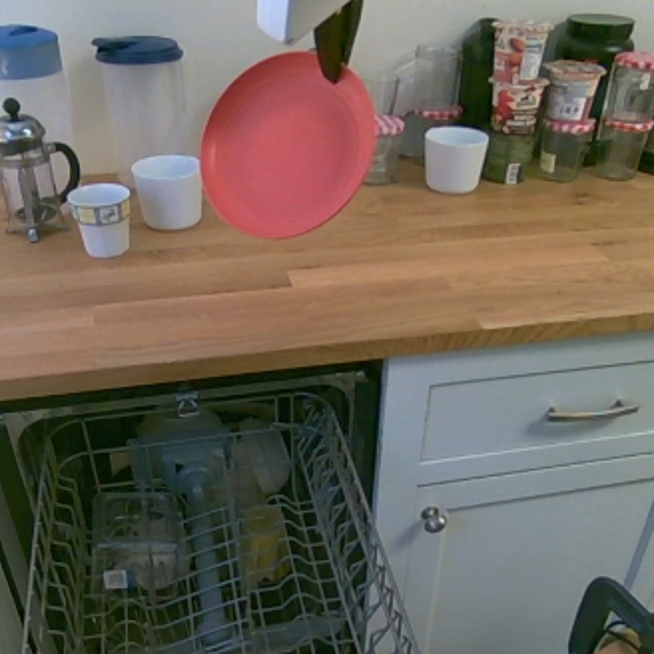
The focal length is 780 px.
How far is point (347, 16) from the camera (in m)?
0.737
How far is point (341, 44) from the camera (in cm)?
76.1
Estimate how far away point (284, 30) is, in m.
0.661
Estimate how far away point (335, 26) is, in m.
0.731
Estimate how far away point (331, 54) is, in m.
0.766
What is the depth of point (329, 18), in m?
0.724
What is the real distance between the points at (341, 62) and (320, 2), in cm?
11.5
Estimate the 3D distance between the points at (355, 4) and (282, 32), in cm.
11.7
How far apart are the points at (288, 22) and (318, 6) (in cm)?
4.0
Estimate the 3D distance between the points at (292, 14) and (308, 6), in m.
0.022
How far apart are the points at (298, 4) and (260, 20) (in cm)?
3.9
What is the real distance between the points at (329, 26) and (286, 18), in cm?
9.9
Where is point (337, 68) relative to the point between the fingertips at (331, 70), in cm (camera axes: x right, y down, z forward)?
0.5, 0.6, -1.6
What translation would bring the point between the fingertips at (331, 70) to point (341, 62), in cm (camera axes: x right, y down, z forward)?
0.9, 0.0, -1.6
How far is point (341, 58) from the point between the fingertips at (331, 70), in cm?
2.4
